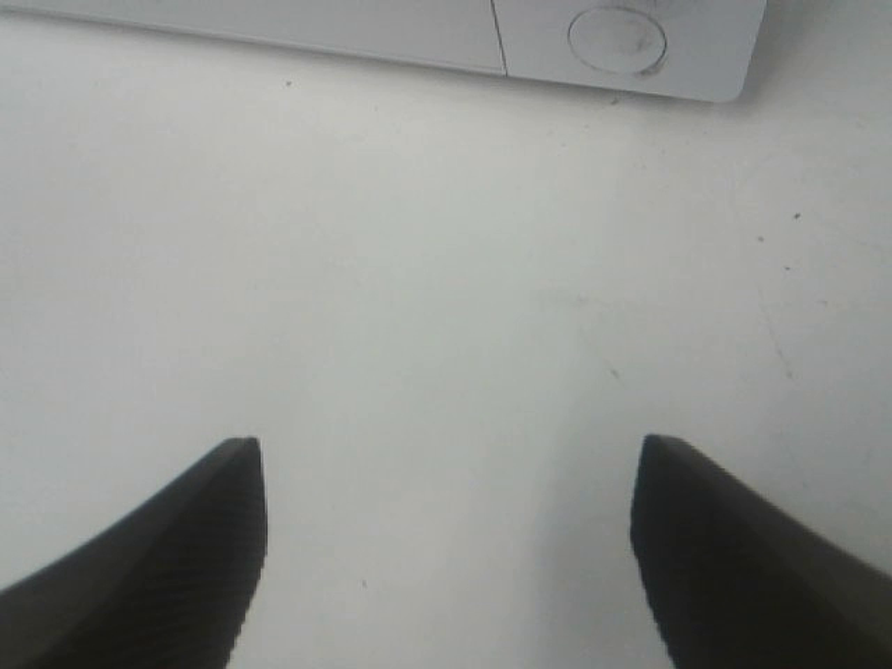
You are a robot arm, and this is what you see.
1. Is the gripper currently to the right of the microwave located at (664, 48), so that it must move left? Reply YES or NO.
NO
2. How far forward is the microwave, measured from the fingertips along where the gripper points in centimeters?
16.7
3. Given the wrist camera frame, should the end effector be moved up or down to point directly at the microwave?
up
